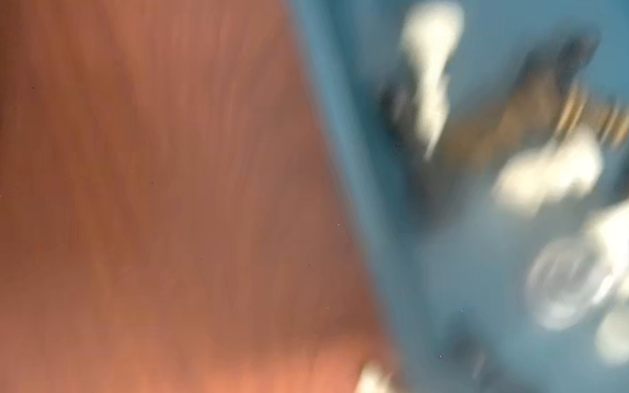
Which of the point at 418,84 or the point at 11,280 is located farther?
the point at 11,280

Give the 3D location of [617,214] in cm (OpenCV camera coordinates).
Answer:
(10.7, 0.5, 15.3)

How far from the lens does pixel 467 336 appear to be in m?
0.16

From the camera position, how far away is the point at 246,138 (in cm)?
18.9

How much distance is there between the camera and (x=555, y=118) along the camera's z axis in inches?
6.23

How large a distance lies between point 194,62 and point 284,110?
0.04 m

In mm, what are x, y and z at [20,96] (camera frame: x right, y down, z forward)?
(-99, -29, 205)

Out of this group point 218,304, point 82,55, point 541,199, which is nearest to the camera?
point 541,199

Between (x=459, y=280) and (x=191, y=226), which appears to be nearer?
(x=459, y=280)

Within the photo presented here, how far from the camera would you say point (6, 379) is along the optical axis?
19.1 cm

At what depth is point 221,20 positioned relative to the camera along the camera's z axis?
19.7cm

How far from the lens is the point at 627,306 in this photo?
0.490 ft

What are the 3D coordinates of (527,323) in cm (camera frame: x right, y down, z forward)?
(7.5, 4.1, 15.5)

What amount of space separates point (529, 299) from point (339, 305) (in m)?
0.07

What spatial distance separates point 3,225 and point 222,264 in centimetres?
7.7

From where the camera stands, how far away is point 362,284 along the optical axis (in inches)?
6.80

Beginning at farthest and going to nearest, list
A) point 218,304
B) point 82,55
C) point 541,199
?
point 82,55 > point 218,304 > point 541,199

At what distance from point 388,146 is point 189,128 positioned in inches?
2.86

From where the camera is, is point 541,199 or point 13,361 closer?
point 541,199

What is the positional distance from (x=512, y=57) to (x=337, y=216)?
0.08 metres

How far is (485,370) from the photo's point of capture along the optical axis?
15.4 cm

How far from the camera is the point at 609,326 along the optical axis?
0.15 m

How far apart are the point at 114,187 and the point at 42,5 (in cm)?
6.4
